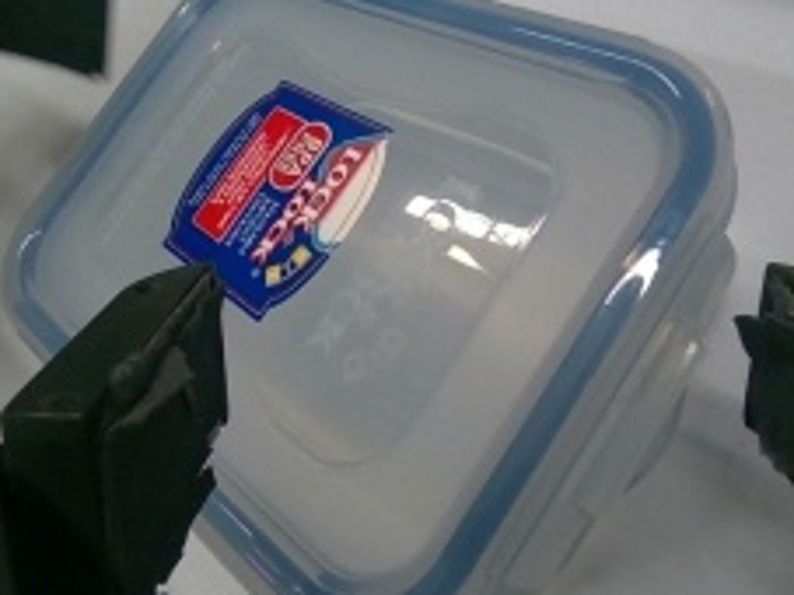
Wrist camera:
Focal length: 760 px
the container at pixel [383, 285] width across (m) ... 0.093
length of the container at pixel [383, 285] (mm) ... 131
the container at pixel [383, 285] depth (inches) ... 4.3
